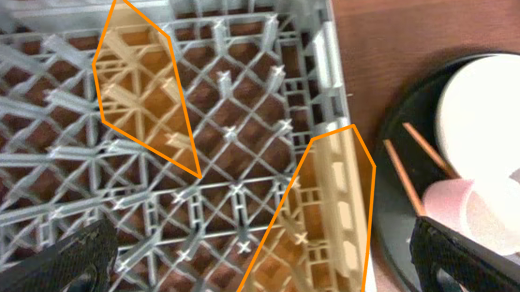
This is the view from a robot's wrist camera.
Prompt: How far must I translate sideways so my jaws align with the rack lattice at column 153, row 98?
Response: Roughly 13.5 cm to the left.

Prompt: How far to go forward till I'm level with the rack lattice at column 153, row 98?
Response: 27.0 cm more.

